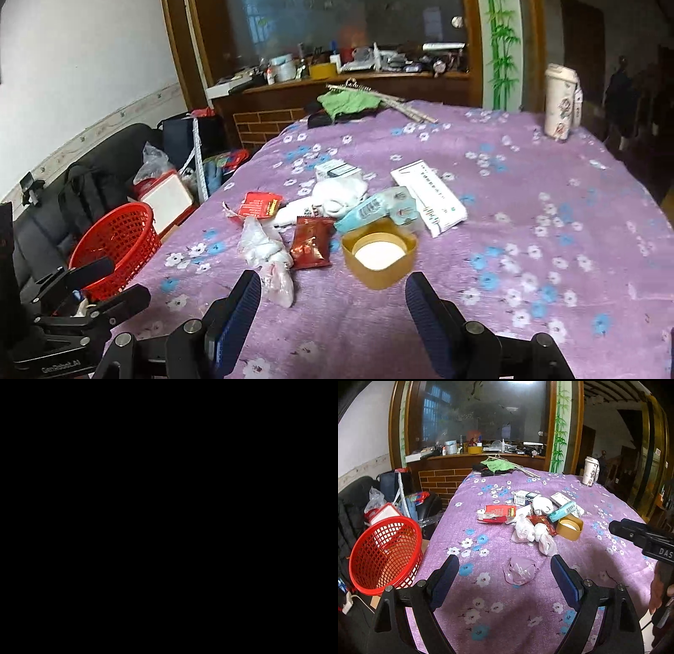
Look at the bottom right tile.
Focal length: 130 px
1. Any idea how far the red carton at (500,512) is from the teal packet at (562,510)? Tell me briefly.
Best guess: 0.149 meters.
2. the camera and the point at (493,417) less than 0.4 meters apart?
No.
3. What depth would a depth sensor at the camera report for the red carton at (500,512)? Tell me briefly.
Around 0.306 meters.
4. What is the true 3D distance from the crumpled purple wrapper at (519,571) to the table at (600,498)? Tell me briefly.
~0.603 meters
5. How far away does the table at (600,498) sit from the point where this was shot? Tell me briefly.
Approximately 0.524 meters.
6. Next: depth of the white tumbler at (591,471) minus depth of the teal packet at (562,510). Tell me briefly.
It's 0.335 meters deeper.
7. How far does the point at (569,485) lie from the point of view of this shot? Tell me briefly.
0.599 meters or so.
